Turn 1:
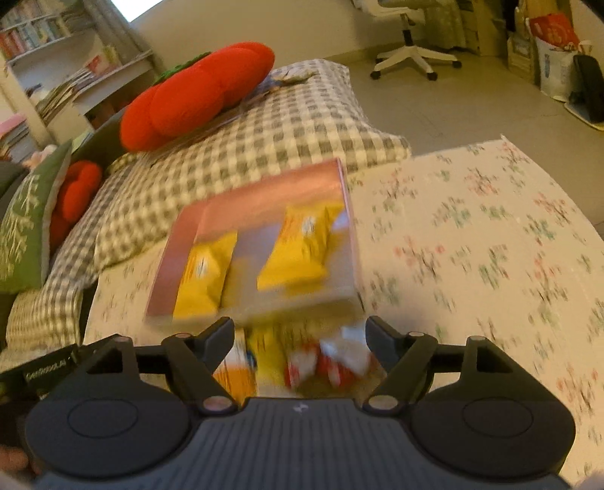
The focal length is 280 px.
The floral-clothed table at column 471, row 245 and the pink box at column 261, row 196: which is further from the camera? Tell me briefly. The pink box, by depth.
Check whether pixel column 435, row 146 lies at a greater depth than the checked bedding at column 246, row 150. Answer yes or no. yes
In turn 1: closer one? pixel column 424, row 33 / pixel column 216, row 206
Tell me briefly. Should be pixel column 216, row 206.
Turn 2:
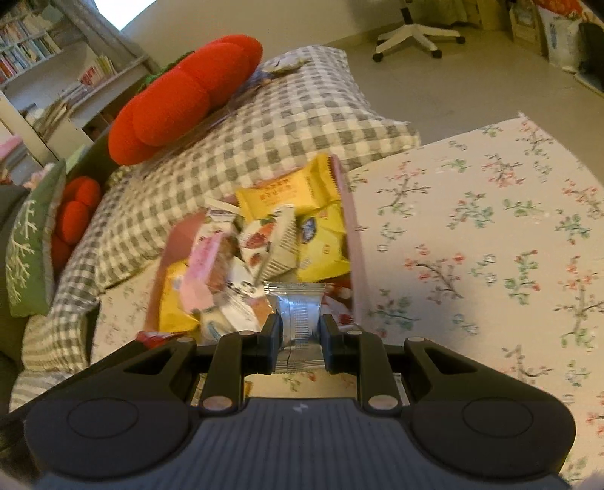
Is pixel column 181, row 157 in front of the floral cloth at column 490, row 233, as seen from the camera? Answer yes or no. no
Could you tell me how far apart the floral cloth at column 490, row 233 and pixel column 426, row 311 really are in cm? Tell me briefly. They're about 9.5 centimetres apart.
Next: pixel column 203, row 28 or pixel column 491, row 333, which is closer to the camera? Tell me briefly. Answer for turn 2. It looks like pixel column 491, row 333 is nearer.
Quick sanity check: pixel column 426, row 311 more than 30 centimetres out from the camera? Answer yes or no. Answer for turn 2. no
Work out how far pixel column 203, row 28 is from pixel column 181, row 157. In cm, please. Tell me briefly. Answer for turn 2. They're about 173.9 centimetres apart.
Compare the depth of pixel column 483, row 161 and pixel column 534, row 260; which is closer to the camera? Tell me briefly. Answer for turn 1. Closer: pixel column 534, row 260
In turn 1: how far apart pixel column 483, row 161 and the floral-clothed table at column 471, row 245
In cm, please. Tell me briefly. I get 15.6 centimetres.
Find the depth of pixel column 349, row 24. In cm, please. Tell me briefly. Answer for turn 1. 144.2 centimetres, roughly.
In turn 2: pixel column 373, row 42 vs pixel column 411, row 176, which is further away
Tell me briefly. Pixel column 373, row 42.
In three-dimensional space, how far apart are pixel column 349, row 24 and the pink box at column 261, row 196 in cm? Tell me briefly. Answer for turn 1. It comes to 191.5 centimetres.
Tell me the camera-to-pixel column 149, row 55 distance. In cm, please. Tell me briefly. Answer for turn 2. It's about 143.0 centimetres away.
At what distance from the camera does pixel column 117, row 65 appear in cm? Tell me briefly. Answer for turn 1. Pixel column 117, row 65 sits about 133.9 centimetres away.
